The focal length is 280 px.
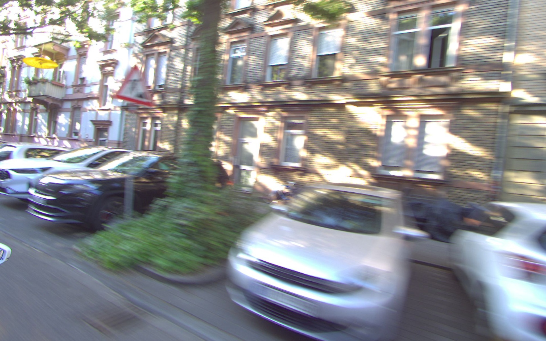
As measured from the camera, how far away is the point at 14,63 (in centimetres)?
2516

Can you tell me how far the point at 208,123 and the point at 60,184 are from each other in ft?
9.02

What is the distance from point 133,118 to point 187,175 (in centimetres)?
1418

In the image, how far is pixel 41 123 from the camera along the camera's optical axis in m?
22.5

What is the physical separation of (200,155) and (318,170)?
23.1 feet

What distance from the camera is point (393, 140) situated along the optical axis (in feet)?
32.4

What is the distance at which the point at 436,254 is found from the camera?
6358 millimetres

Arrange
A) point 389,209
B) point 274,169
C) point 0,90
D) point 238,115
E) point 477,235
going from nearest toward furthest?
point 389,209 → point 477,235 → point 274,169 → point 238,115 → point 0,90

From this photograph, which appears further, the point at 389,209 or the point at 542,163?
the point at 542,163

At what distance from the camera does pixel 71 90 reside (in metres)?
20.5

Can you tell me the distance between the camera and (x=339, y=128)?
1071cm

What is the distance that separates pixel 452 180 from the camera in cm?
876

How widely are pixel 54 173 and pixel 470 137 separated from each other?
10832mm

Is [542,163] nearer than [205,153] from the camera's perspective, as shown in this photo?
No

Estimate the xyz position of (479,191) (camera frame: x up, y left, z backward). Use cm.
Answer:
(-39, -615, -843)

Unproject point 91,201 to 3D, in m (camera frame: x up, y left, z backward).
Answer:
(-0.39, 3.12, -4.78)

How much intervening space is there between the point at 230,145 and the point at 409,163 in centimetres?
768

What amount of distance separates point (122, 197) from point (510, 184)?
10.1 metres

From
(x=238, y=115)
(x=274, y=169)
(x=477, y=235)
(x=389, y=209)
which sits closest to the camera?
(x=389, y=209)

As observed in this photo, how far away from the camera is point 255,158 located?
41.8 feet

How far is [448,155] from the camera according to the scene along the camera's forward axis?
8.84 meters

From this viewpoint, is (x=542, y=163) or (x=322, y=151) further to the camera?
(x=322, y=151)

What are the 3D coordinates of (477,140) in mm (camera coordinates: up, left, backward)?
(1103, -6170, -8518)
